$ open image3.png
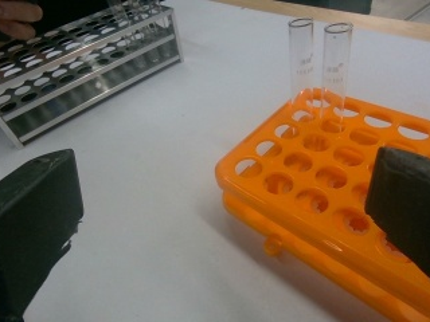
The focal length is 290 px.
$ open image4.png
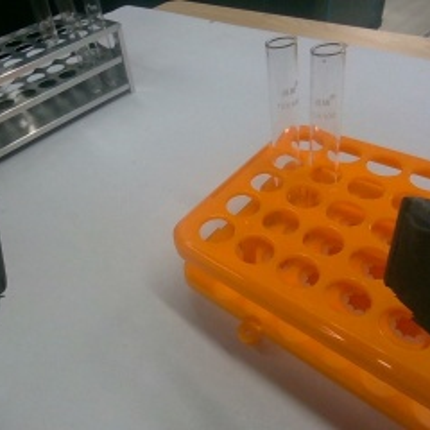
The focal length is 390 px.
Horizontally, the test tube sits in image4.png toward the right.
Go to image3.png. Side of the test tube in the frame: right.
